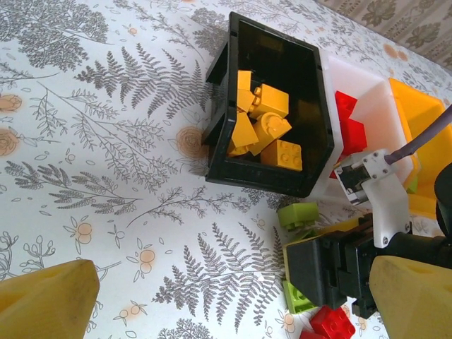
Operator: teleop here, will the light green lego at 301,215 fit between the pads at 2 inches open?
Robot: Yep
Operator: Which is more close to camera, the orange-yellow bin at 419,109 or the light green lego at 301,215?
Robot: Closer: the light green lego
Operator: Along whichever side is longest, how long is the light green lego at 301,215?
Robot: Maybe 4 centimeters.
